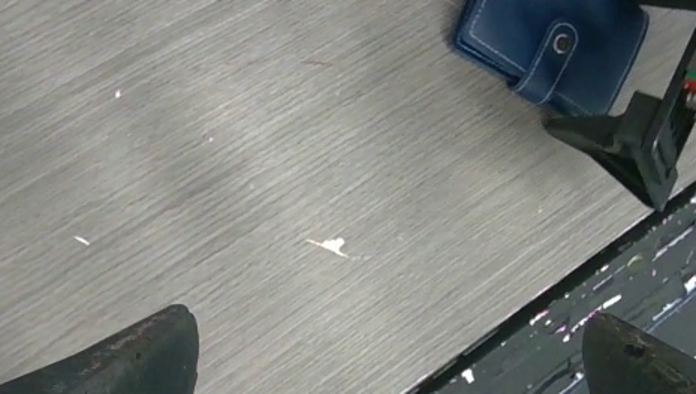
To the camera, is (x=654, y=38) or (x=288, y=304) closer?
(x=288, y=304)

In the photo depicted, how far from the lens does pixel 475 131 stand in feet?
1.188

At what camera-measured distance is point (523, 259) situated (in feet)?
1.253

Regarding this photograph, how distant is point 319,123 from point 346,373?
0.451 ft

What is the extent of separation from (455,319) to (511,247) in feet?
0.178

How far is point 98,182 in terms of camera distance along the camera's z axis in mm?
307

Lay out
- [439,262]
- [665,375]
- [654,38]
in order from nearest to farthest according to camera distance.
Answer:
1. [665,375]
2. [439,262]
3. [654,38]

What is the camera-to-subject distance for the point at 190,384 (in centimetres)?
14.5

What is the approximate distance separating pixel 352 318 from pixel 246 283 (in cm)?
6.2

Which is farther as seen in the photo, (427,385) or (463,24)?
(427,385)

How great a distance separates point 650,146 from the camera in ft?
0.827

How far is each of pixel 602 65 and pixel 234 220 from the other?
0.735ft

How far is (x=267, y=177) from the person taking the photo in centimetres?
33.0

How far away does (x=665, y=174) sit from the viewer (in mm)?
283

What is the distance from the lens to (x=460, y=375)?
0.377 metres

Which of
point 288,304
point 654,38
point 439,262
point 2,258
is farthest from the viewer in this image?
point 654,38

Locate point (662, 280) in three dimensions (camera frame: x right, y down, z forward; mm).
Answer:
(212, 56, 416)

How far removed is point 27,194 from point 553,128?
0.266 meters

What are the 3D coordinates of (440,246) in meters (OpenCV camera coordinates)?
(0.053, 0.028, 0.364)

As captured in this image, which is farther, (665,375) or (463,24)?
(463,24)

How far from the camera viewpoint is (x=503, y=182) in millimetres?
372

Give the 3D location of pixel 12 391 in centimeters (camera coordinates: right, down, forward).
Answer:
(-4.8, 2.8, 9.5)
